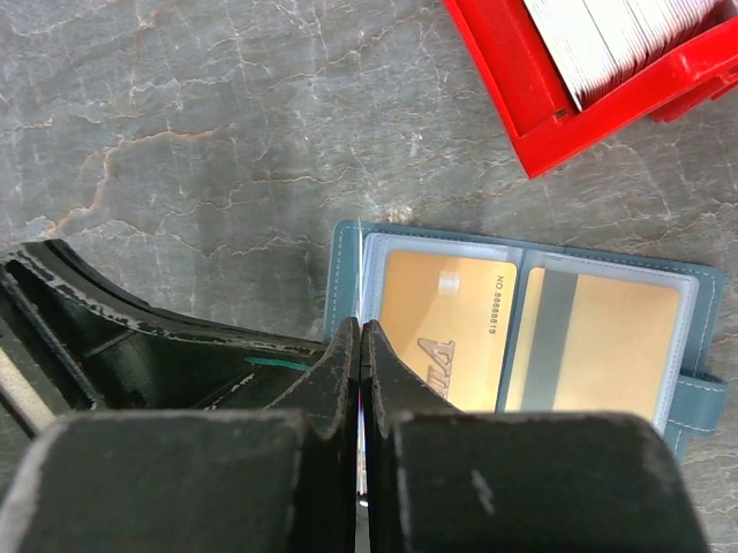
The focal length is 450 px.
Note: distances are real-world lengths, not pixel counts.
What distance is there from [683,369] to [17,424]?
22.8cm

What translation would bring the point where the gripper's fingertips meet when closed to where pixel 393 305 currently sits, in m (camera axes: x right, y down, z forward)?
(0.014, -0.005, 0.050)

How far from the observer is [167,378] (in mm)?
157

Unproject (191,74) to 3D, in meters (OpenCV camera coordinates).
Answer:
(-0.096, -0.112, 0.246)

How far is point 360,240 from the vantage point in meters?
0.220

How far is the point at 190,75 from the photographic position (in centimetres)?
24.6

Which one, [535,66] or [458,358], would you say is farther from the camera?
[458,358]

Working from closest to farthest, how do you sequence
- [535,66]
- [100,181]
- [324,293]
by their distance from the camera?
[535,66]
[324,293]
[100,181]

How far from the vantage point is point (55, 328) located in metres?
0.132

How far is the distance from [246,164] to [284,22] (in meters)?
0.073

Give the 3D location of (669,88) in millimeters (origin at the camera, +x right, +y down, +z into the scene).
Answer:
(77, -48, 114)

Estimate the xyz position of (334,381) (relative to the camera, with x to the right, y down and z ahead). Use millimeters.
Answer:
(-7, 22, 94)

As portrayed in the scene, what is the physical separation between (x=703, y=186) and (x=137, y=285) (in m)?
0.291

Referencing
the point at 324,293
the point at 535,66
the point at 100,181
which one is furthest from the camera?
the point at 100,181

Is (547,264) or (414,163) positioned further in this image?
(414,163)

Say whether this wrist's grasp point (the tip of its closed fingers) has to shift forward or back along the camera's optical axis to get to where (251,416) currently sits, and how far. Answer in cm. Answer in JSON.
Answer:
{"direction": "back", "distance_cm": 11.5}

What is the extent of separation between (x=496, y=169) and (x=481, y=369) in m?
0.088

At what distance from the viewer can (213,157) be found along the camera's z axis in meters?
0.246

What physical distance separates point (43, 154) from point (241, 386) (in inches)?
9.12

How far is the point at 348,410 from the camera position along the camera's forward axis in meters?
0.080

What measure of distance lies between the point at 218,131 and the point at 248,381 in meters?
0.143

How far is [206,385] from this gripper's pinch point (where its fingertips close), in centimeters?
6.2

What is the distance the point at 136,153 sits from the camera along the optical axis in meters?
0.263

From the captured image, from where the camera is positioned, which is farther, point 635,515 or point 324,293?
point 324,293

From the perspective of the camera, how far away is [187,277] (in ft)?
0.851

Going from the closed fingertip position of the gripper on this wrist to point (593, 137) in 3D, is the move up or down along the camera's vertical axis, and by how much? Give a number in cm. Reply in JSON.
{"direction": "up", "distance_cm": 6.1}

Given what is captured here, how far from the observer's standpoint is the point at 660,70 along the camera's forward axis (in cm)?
11.4
